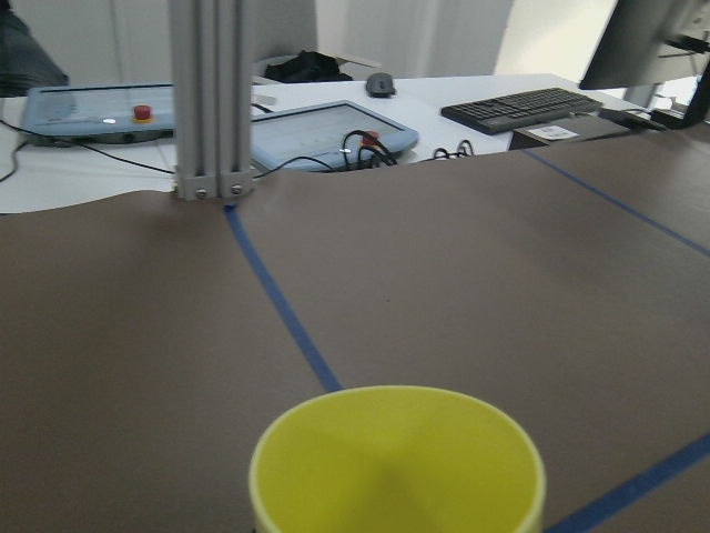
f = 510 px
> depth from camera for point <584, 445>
28.8 cm.
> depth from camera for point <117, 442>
26.2 cm.
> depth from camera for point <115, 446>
26.0 cm.
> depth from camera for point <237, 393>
29.5 cm.
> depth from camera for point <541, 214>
52.0 cm.
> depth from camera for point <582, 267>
44.5 cm.
